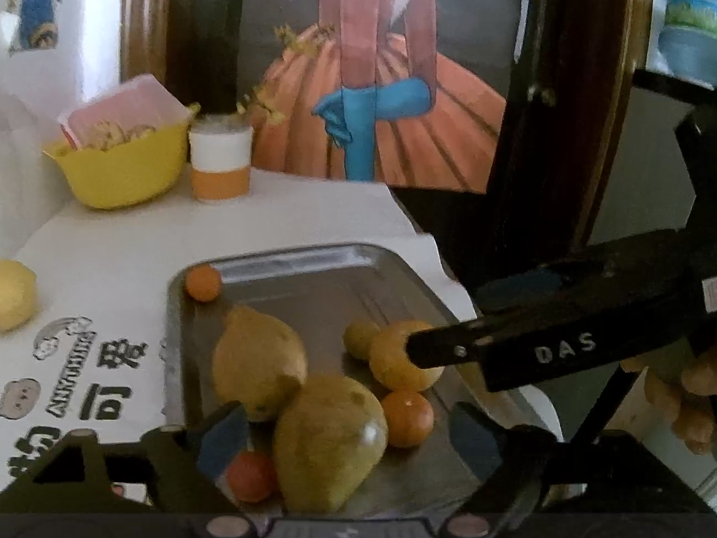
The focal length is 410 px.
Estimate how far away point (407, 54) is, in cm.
73.0
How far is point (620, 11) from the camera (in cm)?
52.2
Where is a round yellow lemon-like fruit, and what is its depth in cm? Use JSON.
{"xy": [5, 290], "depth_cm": 23.6}
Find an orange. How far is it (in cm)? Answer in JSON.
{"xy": [407, 410], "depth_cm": 21.3}
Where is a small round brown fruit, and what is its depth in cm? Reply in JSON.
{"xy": [358, 338], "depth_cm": 26.9}
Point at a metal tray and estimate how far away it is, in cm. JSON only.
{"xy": [315, 288], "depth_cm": 34.8}
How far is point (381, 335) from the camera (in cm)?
25.0
